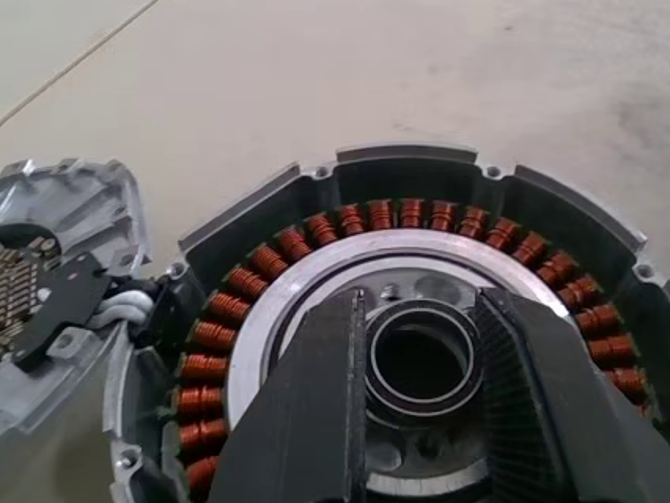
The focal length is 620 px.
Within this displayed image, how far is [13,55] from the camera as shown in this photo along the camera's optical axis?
0.666ft

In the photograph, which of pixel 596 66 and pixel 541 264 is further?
pixel 596 66

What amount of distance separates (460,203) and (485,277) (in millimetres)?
21

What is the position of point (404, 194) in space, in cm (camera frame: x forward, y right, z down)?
(12.6, 1.4, -1.2)

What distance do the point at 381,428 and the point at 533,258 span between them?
0.140ft

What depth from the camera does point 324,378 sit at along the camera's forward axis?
7.6 centimetres

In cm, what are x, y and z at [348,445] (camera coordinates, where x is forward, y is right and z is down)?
(6.4, 0.1, 2.0)

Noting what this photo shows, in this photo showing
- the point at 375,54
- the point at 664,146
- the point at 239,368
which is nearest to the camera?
the point at 239,368

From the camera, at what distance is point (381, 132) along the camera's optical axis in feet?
0.56

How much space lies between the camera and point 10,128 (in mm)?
182

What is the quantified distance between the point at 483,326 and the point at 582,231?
3.2 cm

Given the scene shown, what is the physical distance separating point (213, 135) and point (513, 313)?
0.11 metres

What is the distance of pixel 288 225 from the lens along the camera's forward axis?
124mm

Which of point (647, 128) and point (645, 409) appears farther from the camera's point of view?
point (647, 128)

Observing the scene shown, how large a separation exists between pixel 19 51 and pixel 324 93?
0.10 m

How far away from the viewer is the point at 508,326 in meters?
0.08

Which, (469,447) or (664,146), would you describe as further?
(664,146)

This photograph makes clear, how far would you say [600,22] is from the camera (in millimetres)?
193

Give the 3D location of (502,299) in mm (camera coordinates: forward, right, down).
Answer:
(92, 25, 7)

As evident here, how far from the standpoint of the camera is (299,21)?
0.20 m

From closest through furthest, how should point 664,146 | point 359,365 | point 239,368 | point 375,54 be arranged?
point 359,365 < point 239,368 < point 664,146 < point 375,54

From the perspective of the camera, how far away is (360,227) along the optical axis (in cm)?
12.1

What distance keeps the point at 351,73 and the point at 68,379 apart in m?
0.12
